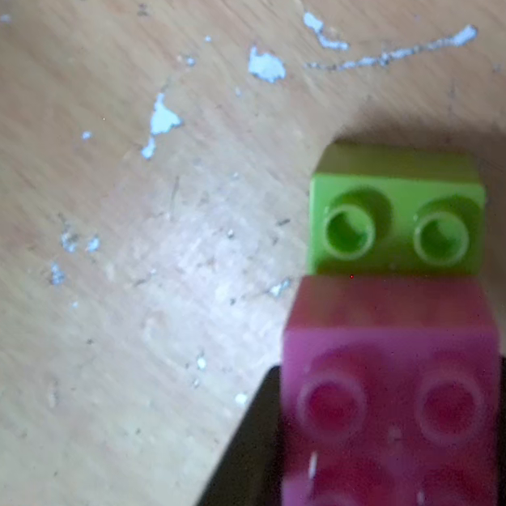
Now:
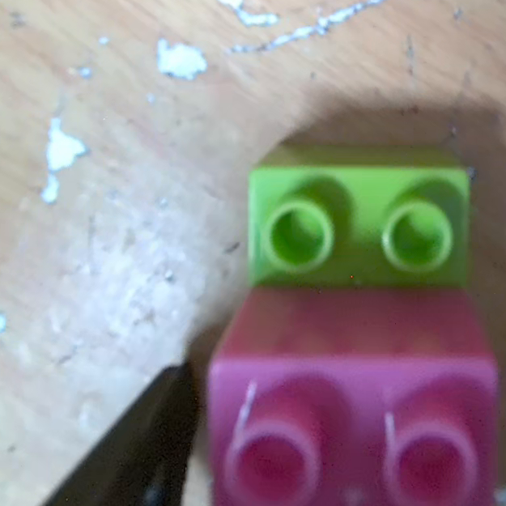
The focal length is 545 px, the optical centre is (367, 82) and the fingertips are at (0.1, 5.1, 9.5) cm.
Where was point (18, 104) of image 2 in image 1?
[133, 77]
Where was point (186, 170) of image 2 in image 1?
[256, 153]
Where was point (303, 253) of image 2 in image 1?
[350, 244]
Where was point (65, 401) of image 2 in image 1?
[135, 314]
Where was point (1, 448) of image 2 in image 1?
[81, 339]
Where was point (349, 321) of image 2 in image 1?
[387, 299]
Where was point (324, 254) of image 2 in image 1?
[367, 247]
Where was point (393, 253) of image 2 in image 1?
[422, 249]
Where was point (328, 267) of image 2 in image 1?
[370, 257]
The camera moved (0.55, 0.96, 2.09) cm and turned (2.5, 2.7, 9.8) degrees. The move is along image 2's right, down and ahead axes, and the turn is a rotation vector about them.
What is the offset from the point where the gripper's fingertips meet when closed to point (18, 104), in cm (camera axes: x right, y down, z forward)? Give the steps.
In image 1: (133, 77)
Lens distortion: small
Corrected for the turn = (133, 77) rotated by (-2.5, -2.7, -9.8) degrees = (106, 144)
Parallax in x = 106 − 18 = 88 px
Pixels from centre = 106 − 367 = -261 px
Depth = (focal length × move right − pixels from centre × move ahead) ÷ parallax = (545 × 0.55 − (-261) × 2.09) ÷ 88 = (299.75 − (-545.49)) ÷ 88 = 845.24 ÷ 88 = 9.6 cm
Right of the camera = (x − centre x) × depth ÷ focal length = (18 − 367) × 9.6 ÷ 545 = -6.1 cm
Down from the camera = (y − centre y) × depth ÷ focal length = (104 − 82) × 9.6 ÷ 545 = 0.4 cm
Offset = (right, down, depth) − fingertips = (-6.1, 0.4, 9.6) − (0.1, 5.1, 9.5) = (-6.2, -4.7, 0.1) cm
Between the fingers? no
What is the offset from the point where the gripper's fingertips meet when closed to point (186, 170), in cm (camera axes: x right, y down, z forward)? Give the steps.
In image 1: (256, 153)
Lens distortion: small
Corrected for the turn = (256, 153) rotated by (-2.5, -2.7, -9.8) degrees = (244, 199)
Parallax in x = 244 − 186 = 58 px
Pixels from centre = 244 − 367 = -123 px
Depth = (focal length × move right − pixels from centre × move ahead) ÷ parallax = (545 × 0.55 − (-123) × 2.09) ÷ 58 = (299.75 − (-257.07)) ÷ 58 = 556.82 ÷ 58 = 9.6 cm
Right of the camera ≈ -3.2 cm
Down from the camera ≈ 1.4 cm
Offset = (right, down, depth) − fingertips = (-3.2, 1.4, 9.6) − (0.1, 5.1, 9.5) = (-3.3, -3.7, 0.1) cm
Between the fingers? no
